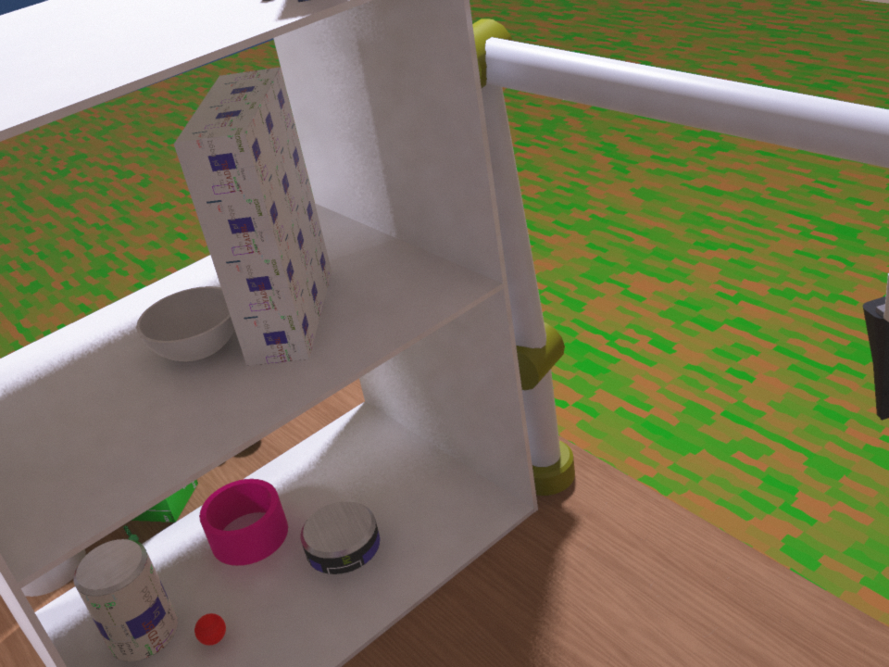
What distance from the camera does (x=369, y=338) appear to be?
34.62 inches

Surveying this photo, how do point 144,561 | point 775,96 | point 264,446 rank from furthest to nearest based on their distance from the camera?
point 264,446 → point 144,561 → point 775,96

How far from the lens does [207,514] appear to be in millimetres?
1101

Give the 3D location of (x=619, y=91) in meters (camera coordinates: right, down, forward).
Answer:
(0.143, -0.197, 0.781)

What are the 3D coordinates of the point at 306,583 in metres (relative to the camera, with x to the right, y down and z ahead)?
(-0.150, 0.273, 1.048)

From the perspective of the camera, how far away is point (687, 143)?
12.589 ft

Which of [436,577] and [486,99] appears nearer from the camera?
[486,99]

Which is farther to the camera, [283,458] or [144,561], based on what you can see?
[283,458]

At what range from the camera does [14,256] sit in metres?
3.923

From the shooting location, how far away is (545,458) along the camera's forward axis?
1094 mm

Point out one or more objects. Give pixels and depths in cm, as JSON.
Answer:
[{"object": "can", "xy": [126, 599], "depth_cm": 94.5}, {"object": "box", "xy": [257, 214], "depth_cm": 78.4}]

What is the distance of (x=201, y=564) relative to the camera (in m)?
1.096

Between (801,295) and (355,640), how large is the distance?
2241mm

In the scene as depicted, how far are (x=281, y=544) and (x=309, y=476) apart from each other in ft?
0.374

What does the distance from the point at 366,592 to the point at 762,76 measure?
152.42 inches

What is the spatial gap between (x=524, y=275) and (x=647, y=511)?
31.1 centimetres

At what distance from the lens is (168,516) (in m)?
1.166

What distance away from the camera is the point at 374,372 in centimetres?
123.9
